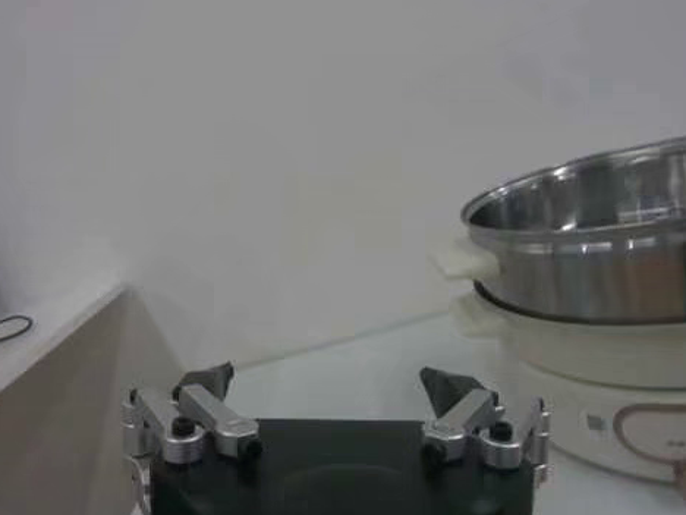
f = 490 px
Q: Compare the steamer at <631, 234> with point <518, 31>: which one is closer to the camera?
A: The steamer at <631, 234> is nearer the lens.
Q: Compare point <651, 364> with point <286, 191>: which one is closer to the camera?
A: Point <651, 364> is nearer the lens.
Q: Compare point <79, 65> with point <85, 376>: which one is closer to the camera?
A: Point <79, 65> is nearer the lens.
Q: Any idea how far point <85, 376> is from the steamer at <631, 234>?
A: It comes to 83.3 cm.
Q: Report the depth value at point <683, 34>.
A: Close to 72.3 cm.
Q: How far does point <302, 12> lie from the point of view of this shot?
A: That's 69.6 cm.
